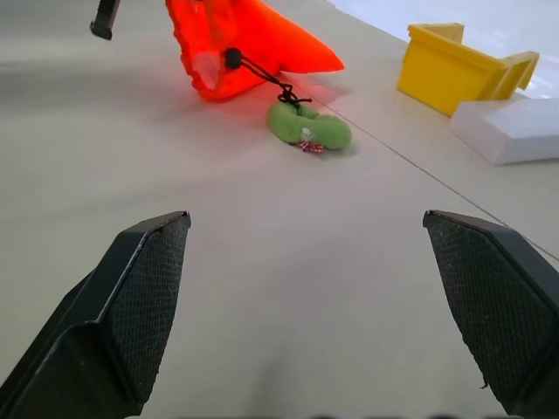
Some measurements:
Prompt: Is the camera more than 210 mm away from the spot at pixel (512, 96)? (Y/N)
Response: Y.

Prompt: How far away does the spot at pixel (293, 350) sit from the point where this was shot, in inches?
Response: 6.4 in.

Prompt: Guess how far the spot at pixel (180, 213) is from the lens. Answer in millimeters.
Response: 102 mm.

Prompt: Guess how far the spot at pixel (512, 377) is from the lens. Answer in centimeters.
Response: 6.5 cm.

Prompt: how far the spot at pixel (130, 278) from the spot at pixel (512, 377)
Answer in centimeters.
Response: 7.4 cm.

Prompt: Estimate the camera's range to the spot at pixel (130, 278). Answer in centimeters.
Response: 6.5 cm.

